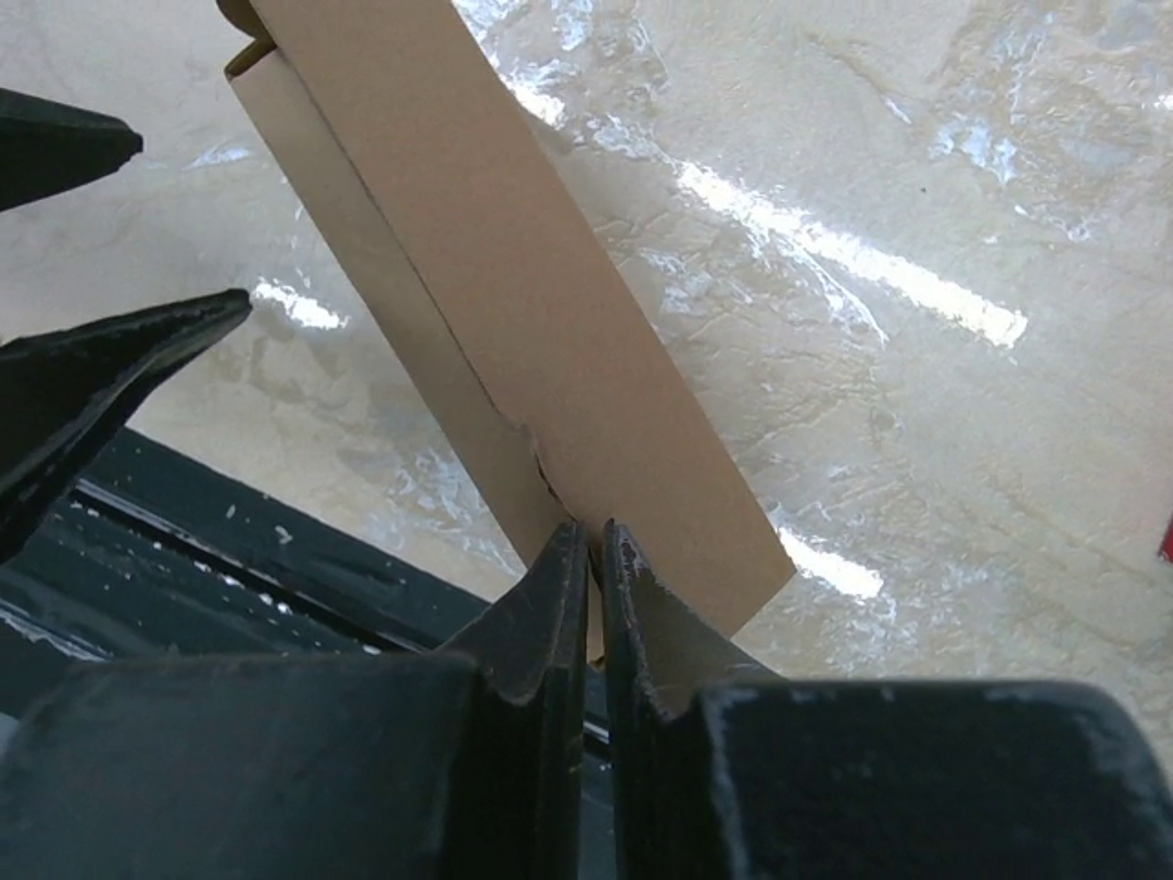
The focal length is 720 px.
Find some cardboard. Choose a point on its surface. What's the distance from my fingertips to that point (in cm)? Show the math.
Where the fingertips would meet: at (594, 538), depth ~ 14.9 cm
Cardboard: at (409, 154), depth ~ 15.2 cm
Ahead = object depth - fingertip depth = 15.2 - 14.9 = 0.3 cm
Right of the fingertips ~ -3.9 cm
Down from the fingertips ~ -8.1 cm
Distance = sqrt(ahead**2 + right**2 + down**2) = sqrt(0.3**2 + (-3.9)**2 + (-8.1)**2) = 9.0 cm
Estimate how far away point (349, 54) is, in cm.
15.3
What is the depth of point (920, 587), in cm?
27.0
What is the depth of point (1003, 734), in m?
0.032
